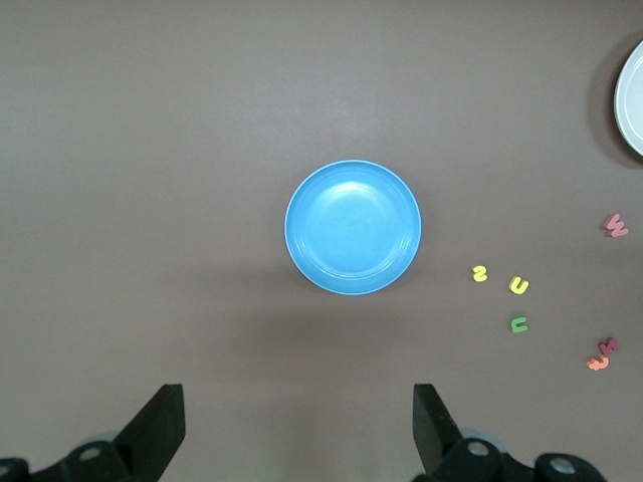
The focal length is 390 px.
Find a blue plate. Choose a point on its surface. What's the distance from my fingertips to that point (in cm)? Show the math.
Where the fingertips would meet: at (300, 392), depth: about 16.4 cm
Blue plate: at (354, 227), depth: about 58.2 cm
Forward = object depth - fingertip depth = 58.2 - 16.4 = 41.8 cm
Right of the fingertips: about 5.4 cm
Down from the fingertips: about -8.9 cm
Distance = sqrt(forward^2 + right^2 + down^2) = sqrt(41.8^2 + 5.4^2 + (-8.9)^2) = 43.1 cm
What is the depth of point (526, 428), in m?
0.641
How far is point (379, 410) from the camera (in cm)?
63.7
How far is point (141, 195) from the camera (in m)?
0.584
